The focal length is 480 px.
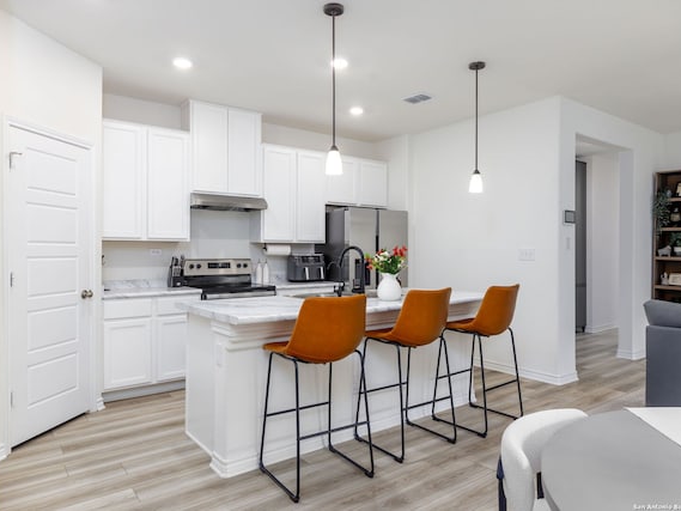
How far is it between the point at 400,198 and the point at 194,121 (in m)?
2.61

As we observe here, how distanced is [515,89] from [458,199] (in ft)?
4.63

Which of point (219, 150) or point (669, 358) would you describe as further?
point (219, 150)

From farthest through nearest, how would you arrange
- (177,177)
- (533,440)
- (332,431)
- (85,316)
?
(177,177), (85,316), (332,431), (533,440)

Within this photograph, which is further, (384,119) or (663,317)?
(384,119)

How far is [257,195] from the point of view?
5.04 meters

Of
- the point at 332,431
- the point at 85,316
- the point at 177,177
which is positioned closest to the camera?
the point at 332,431

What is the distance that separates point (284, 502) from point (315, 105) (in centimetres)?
368

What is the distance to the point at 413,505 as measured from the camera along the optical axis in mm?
2368

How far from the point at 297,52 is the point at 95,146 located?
1.75 meters

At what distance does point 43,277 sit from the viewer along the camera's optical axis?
10.9 feet

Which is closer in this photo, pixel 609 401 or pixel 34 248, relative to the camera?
pixel 34 248

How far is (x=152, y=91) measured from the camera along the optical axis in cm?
444

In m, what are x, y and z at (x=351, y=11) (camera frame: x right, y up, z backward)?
(0.07, 1.50, -2.95)

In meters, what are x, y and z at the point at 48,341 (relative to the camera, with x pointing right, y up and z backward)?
(-2.01, -0.59, -3.36)

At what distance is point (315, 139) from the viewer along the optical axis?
19.6 feet

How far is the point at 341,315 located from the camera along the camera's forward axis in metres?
2.48

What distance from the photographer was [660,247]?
5843mm

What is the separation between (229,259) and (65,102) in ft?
7.08

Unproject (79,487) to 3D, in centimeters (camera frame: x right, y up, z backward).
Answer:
(-138, -123, -258)

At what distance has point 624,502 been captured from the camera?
2.77 ft

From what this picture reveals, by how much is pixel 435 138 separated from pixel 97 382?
4263mm

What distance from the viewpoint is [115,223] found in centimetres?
419
